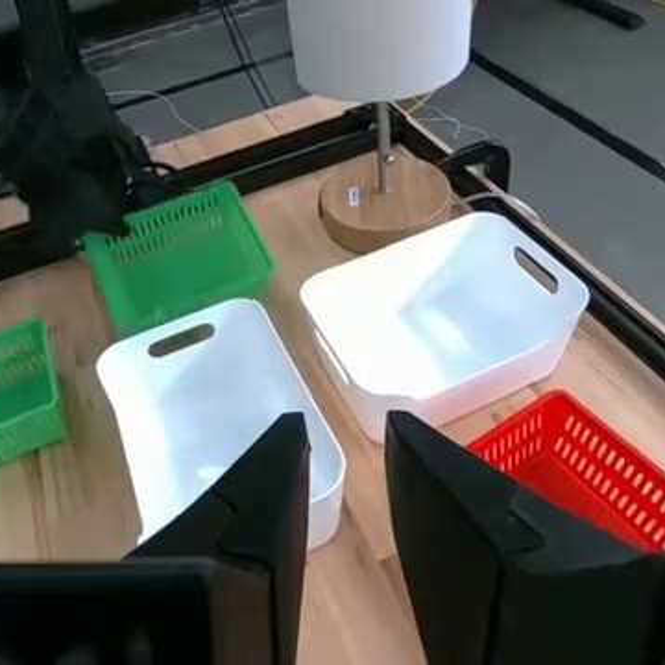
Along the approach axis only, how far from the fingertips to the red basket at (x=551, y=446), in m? That'd be 0.292 m.
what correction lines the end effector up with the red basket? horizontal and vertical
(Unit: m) Shift 0.179 m right and 0.179 m down.
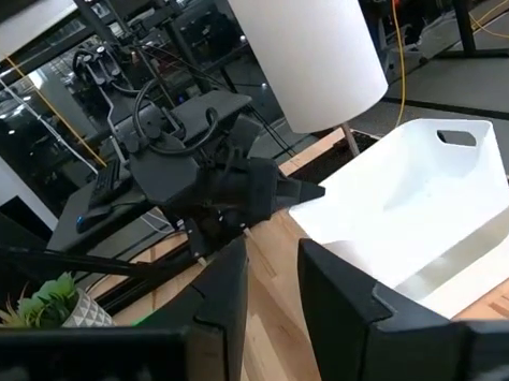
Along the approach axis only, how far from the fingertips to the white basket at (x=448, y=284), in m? That'd be 0.193 m.
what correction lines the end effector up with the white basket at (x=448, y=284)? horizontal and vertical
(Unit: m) Shift 0.192 m right and 0.149 m down.
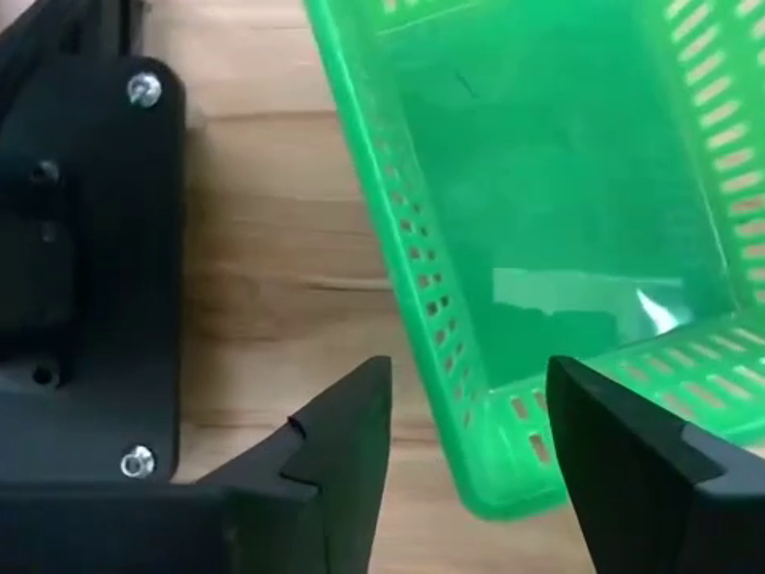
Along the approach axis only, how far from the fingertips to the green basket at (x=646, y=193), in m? That'd be 0.080 m.
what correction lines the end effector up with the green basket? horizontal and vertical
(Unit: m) Shift 0.063 m right and 0.027 m up.
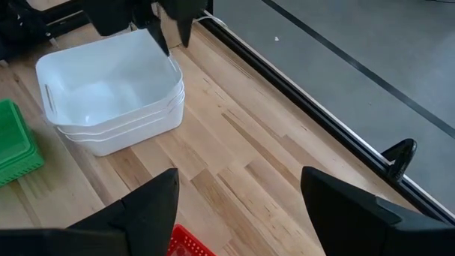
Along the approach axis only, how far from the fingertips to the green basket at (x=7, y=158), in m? That'd be 0.222 m.
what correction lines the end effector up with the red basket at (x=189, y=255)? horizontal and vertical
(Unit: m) Shift 0.055 m left and 0.223 m down.
